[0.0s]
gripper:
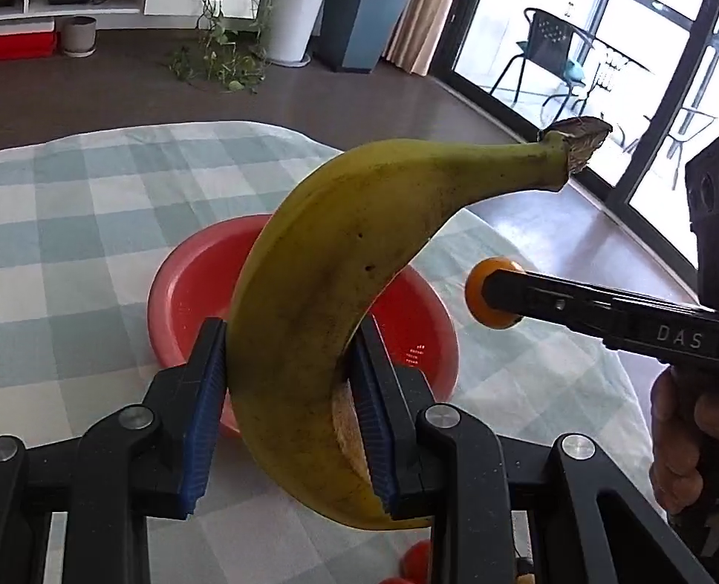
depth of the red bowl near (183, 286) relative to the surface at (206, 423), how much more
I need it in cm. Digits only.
19.2
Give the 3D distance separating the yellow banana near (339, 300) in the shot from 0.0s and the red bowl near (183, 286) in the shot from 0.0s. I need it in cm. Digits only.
20.8
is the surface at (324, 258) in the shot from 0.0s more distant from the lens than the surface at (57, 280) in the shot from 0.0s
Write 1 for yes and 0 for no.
0
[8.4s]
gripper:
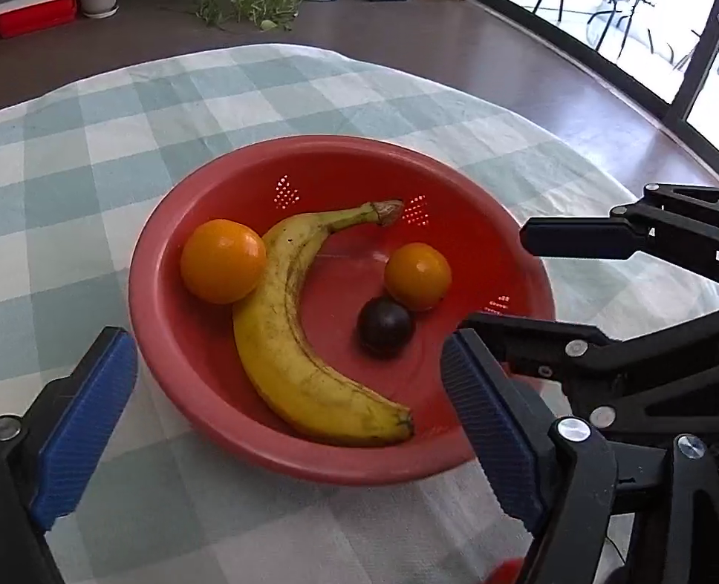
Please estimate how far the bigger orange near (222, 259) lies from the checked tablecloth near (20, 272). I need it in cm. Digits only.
14.0
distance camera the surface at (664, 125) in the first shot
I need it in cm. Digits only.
166.5
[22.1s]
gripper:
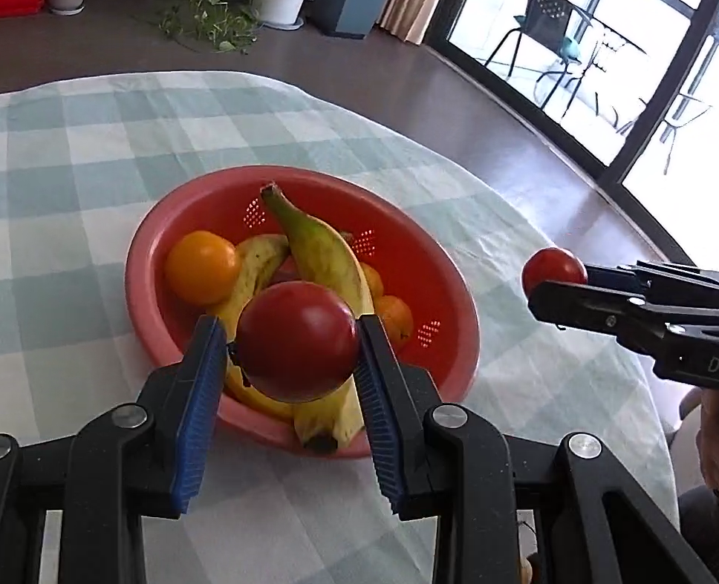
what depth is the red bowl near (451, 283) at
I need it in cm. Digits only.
28.5
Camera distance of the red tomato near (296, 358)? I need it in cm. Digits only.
10.4
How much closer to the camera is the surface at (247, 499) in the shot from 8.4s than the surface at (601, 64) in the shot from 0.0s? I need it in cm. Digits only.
247.9
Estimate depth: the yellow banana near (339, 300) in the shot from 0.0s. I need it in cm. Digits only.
10.2
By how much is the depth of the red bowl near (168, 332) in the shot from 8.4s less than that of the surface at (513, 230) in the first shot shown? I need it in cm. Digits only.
144.2
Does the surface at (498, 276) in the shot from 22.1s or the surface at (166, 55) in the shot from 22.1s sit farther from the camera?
surface at (166, 55) in the shot from 22.1s
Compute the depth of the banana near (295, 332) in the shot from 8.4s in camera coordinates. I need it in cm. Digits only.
20.7
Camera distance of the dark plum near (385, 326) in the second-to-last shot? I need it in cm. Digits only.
23.2
